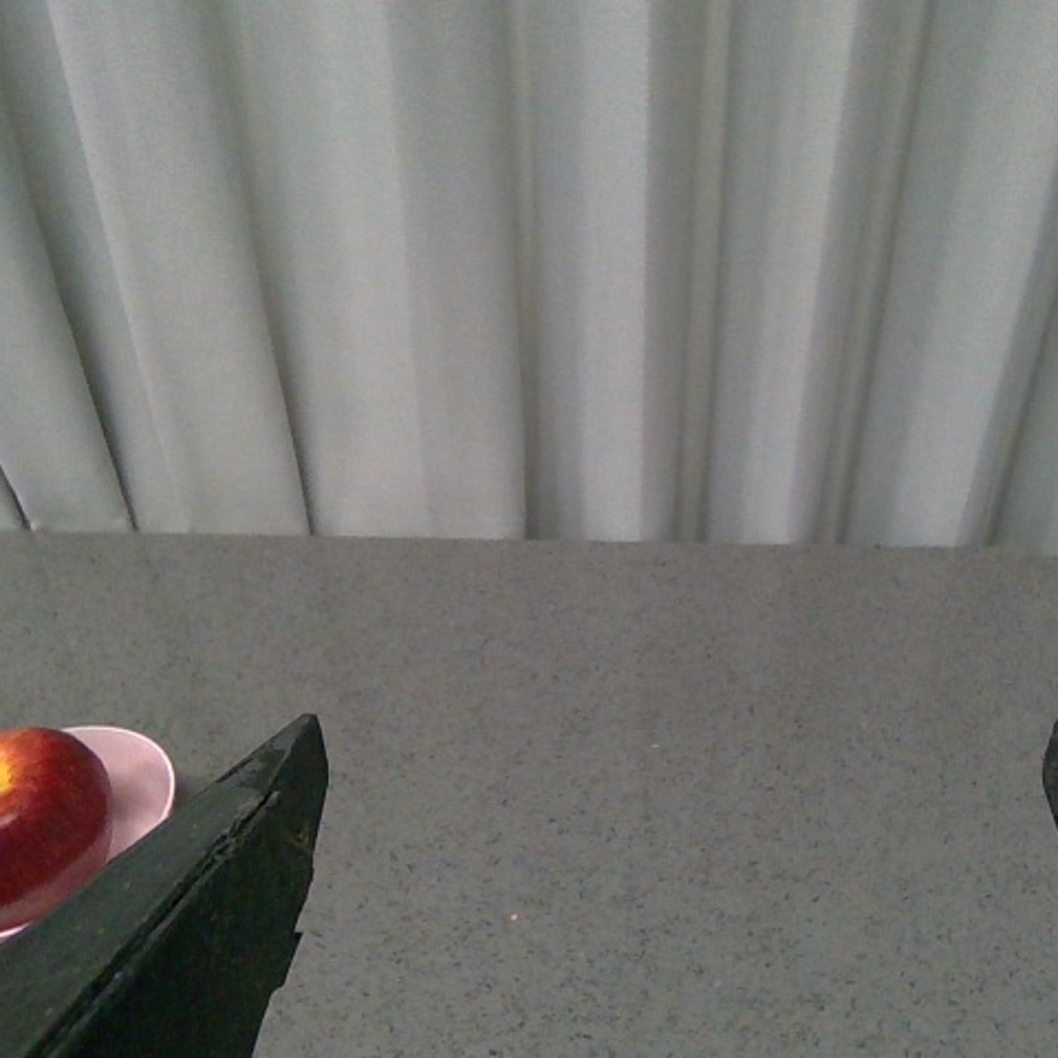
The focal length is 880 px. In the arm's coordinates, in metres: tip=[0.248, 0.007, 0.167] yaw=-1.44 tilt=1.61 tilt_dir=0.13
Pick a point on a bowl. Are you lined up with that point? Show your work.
Bowl: at (142, 772)
Where the gripper would land if it went straight down: below the image
Gap right in the image ≈ -0.240 m
Gap up in the image ≈ 0.252 m
Image right, in the arm's axes = (cos(yaw), sin(yaw)) = (cos(-1.44), sin(-1.44)) = (0.130, -0.991)
Image up, in the arm's axes = (-sin(yaw), cos(yaw)) = (0.991, 0.130)
Move = gap right × image right + gap up × image up = -0.240 × (0.130, -0.991) + 0.252 × (0.991, 0.130) = (0.219, 0.271) m
Target = tip + move = (0.248, 0.007) + (0.219, 0.271) = (0.467, 0.278) m
Length of the move = √(0.219² + 0.271²) = 0.348 m
Lined up (within 0.02 m)? 0.348 ≥ 0.02, so no
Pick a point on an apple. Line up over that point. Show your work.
Apple: at (5, 825)
Where the gripper would land if it went straight down: below the image
Gap right in the image ≈ -0.256 m
Gap up in the image ≈ 0.184 m
Image right, in the arm's axes = (cos(yaw), sin(yaw)) = (cos(-1.44), sin(-1.44)) = (0.130, -0.991)
Image up, in the arm's axes = (-sin(yaw), cos(yaw)) = (0.991, 0.130)
Move = gap right × image right + gap up × image up = -0.256 × (0.130, -0.991) + 0.184 × (0.991, 0.130) = (0.149, 0.278) m
Target = tip + move = (0.248, 0.007) + (0.149, 0.278) = (0.397, 0.285) m
Length of the move = √(0.149² + 0.278²) = 0.315 m
Lined up before moving (within 0.02 m)? 0.315 ≥ 0.02, so no
